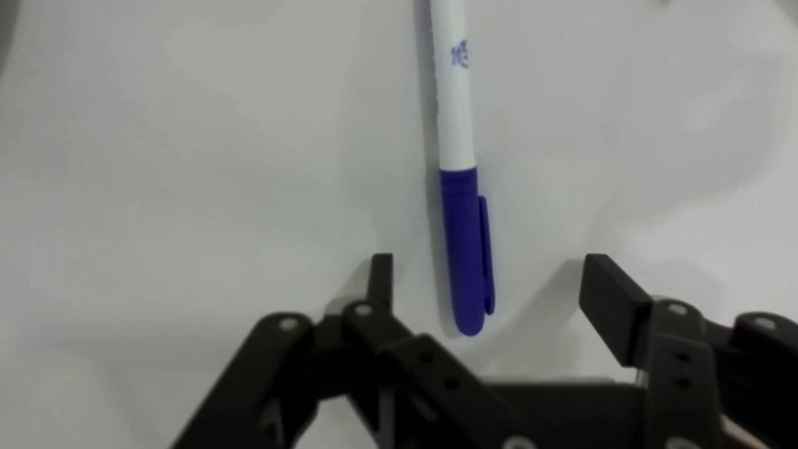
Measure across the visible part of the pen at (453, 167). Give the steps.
Real span ≈ 1.2 cm
Edges: (439, 169), (476, 165)
Span in pixels = √((476 - 439)² + (169 - 165)²) = 37 px
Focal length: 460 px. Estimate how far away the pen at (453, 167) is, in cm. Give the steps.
Depth = focal length × real span / span in pixels = 460 × 1.2 / 37 = 14.9 cm
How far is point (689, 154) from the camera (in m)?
0.16
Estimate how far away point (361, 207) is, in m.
0.16
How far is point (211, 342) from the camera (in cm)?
17.8
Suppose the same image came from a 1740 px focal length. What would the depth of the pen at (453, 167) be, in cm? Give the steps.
Depth = focal length × real span / span in pixels = 1740 × 1.2 / 37 = 56.4 cm
